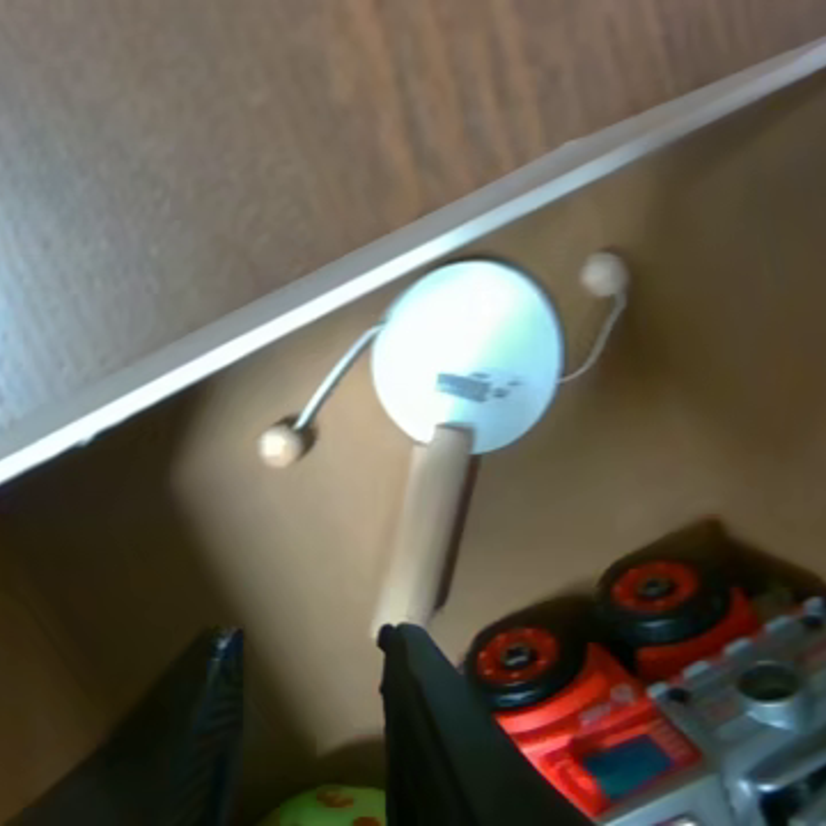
the white disc up/down offset (gripper frame) (cm) = 0.3 up
jaw tips to the white disc forward along the tool axis (cm) = 11.9
required lateral move for the white disc = right
